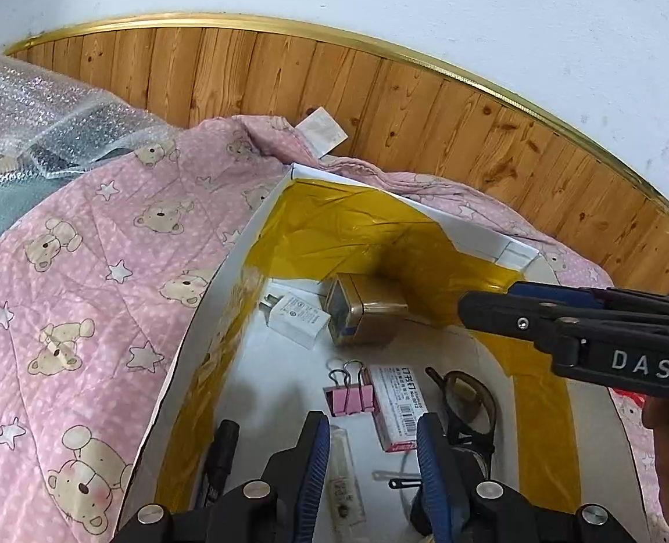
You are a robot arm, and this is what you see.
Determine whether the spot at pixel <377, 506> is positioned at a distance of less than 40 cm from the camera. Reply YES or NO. YES
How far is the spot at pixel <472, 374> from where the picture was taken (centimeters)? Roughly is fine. approx. 31 cm
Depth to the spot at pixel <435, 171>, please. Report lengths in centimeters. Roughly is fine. approx. 52 cm
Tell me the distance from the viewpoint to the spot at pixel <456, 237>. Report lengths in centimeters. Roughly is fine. approx. 28 cm
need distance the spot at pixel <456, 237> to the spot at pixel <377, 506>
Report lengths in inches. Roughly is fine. approx. 8 in
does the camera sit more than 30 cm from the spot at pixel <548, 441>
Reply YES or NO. NO
